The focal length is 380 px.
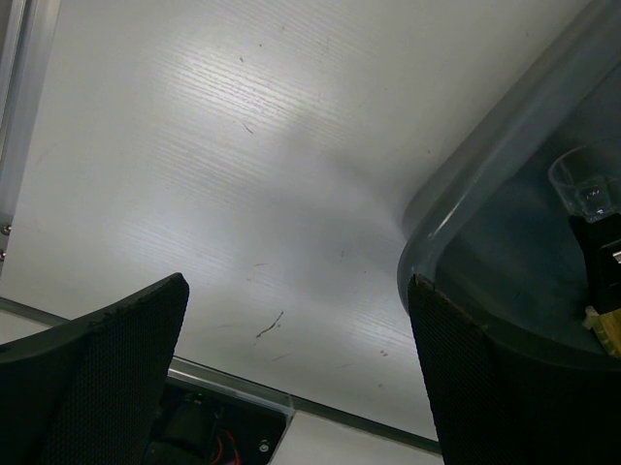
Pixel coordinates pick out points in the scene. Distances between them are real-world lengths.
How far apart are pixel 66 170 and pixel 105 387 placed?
32.4 cm

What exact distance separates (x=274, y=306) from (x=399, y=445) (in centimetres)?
22.2

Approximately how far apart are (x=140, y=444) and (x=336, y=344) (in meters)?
0.306

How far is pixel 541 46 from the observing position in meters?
0.326

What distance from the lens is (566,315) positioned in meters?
0.397

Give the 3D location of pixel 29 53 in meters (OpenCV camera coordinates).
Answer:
(-0.237, -0.154, 0.319)

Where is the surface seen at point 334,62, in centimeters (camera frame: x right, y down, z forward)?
(2.0, -14.9, 32.6)

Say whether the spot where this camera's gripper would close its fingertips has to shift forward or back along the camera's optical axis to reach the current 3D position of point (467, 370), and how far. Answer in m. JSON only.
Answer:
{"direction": "back", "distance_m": 0.058}

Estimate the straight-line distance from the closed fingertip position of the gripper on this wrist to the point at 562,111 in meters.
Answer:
0.170

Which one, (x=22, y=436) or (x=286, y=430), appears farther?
(x=286, y=430)

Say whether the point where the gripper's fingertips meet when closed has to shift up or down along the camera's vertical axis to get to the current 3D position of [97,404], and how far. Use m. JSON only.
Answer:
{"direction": "down", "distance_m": 0.022}

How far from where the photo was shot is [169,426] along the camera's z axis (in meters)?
0.355

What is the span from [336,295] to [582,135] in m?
0.274

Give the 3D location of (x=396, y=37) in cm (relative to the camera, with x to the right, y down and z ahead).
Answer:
(7.3, -16.9, 32.2)

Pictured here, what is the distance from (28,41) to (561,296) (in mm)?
550

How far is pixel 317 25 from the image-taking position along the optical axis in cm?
31.8

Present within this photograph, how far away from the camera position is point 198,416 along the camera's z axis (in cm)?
37.8

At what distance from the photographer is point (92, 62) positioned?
1.053ft

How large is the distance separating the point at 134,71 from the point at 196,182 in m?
0.106

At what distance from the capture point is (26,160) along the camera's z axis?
34.1cm

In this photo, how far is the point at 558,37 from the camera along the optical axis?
32.5 centimetres

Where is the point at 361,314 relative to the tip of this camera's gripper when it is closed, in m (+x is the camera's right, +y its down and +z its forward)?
(0.058, 0.064, 0.241)

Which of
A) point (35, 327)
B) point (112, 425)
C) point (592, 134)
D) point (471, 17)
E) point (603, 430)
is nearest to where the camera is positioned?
point (603, 430)

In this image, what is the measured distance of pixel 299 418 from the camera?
16.45 inches

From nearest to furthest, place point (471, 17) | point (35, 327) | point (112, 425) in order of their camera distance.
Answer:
point (112, 425) < point (471, 17) < point (35, 327)

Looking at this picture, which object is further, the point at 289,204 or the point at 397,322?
the point at 397,322
